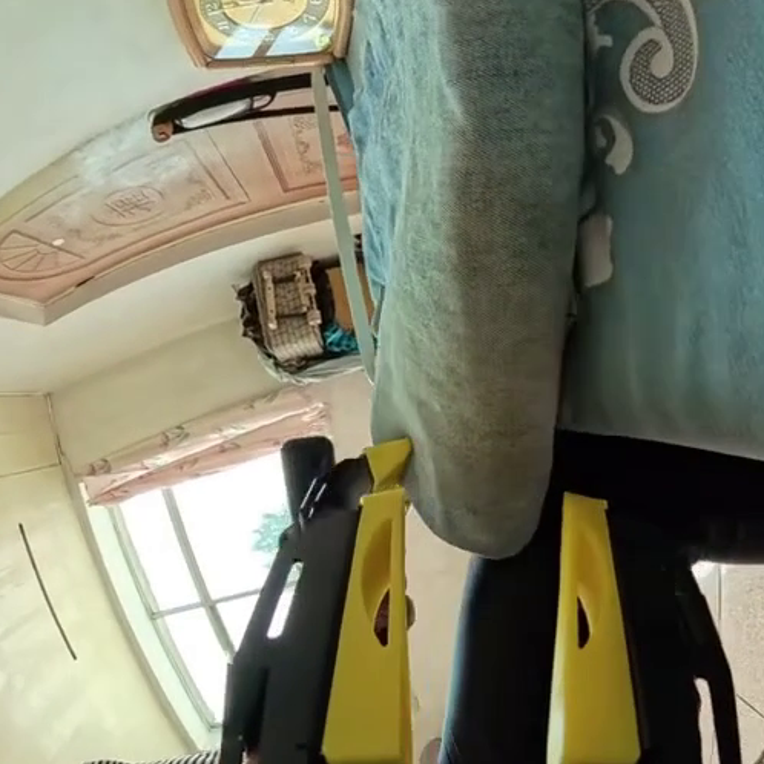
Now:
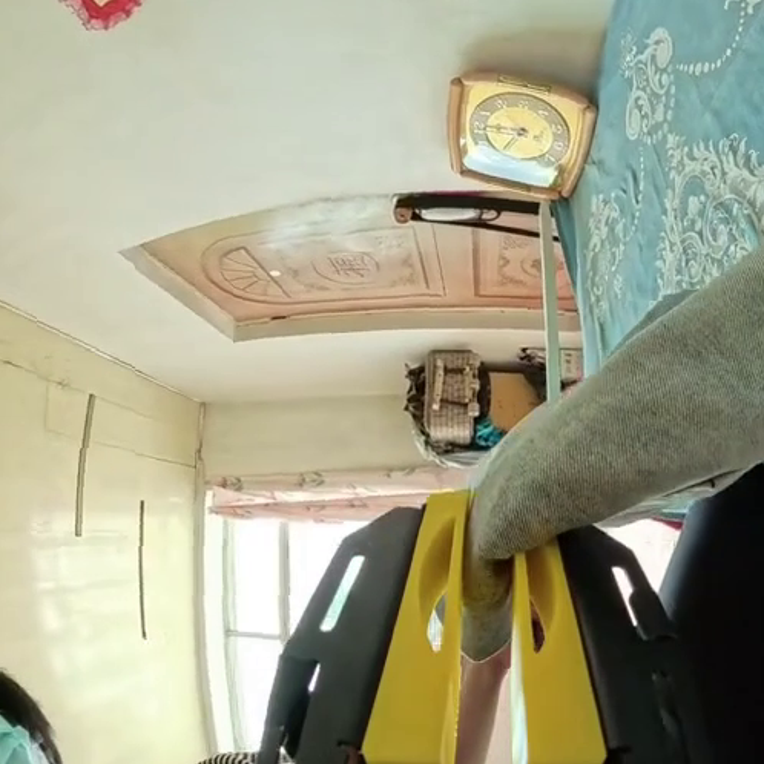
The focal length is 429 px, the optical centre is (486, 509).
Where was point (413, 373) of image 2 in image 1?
[243, 293]
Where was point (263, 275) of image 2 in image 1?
[46, 249]
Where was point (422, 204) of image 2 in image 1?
[182, 113]
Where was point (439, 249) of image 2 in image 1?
[224, 154]
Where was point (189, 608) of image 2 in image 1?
[106, 607]
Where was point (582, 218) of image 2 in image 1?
[358, 77]
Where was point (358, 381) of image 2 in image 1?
[191, 316]
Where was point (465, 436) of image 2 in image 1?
[315, 347]
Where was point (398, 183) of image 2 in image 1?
[146, 101]
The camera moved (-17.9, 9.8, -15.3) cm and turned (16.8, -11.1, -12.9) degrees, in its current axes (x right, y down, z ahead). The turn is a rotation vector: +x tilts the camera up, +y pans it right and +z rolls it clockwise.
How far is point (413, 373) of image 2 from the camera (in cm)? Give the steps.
In image 1: (243, 293)
Lens distortion: too large to triangulate
Depth ≈ 227.1 cm
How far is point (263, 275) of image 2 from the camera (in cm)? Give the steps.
In image 1: (46, 249)
Lens distortion: too large to triangulate
Depth ≈ 150.7 cm
